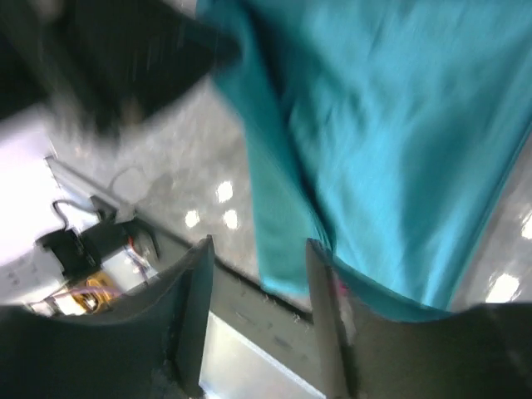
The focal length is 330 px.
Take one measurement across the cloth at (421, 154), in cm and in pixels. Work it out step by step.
Actual span ≈ 18.0 cm
Edge pixels: (248, 154), (517, 154)
Apparent span = 517 − 248 = 269 px
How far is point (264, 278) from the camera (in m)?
0.330
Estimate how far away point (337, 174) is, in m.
0.225
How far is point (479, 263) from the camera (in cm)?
19.2
